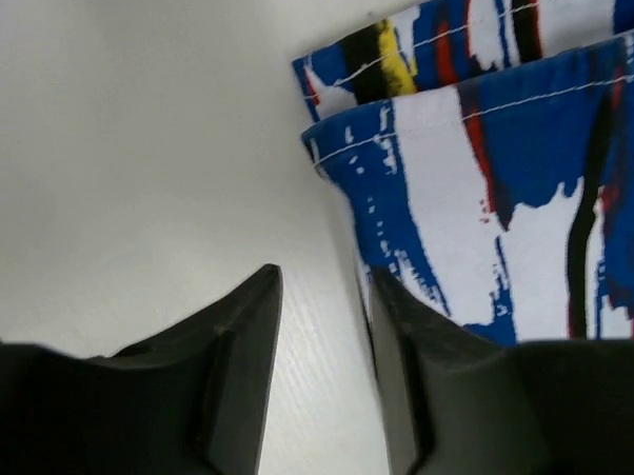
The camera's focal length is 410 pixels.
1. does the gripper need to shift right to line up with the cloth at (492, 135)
Yes.
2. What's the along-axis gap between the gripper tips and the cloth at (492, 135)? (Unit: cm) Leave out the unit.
6.1
